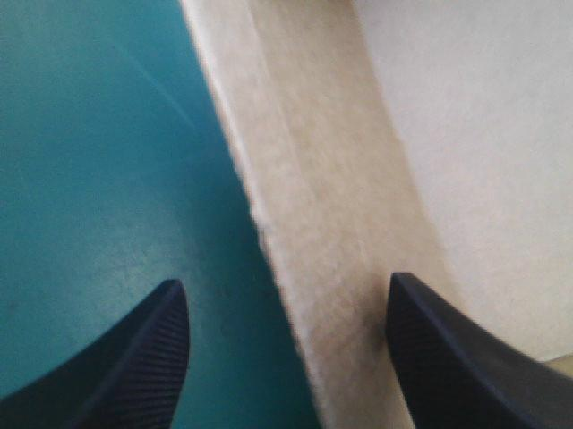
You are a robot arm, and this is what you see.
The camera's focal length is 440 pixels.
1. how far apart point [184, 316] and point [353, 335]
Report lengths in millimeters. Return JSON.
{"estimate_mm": 43}
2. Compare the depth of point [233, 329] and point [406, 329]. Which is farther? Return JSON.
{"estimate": "point [233, 329]"}
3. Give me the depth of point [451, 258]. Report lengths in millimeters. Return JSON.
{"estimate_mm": 197}
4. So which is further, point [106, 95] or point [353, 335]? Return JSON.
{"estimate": "point [106, 95]"}
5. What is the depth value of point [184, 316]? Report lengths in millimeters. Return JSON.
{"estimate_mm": 114}
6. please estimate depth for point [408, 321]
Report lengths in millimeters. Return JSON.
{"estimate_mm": 102}
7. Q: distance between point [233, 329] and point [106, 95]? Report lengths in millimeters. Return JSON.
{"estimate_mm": 127}
